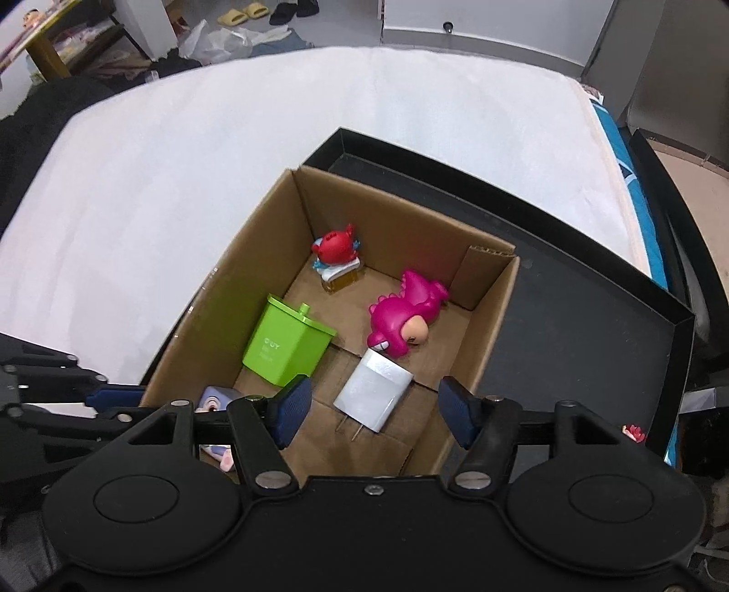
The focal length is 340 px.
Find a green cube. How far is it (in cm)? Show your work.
Pixel: (287, 344)
Edge pixels: (263, 377), (308, 305)
Apparent size = sqrt((308 - 263)^2 + (377 - 305)^2) = 85 px
True size: about 5.7 cm
Distance = focal length * true size / apparent size = 340 * 5.7 / 85 = 22.8 cm
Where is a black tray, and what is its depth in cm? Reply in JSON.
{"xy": [591, 331], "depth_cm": 26.0}
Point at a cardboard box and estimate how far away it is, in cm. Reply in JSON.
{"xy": [401, 235], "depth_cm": 21.6}
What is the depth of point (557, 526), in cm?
4.0
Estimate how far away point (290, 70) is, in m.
0.394
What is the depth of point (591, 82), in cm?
103.0
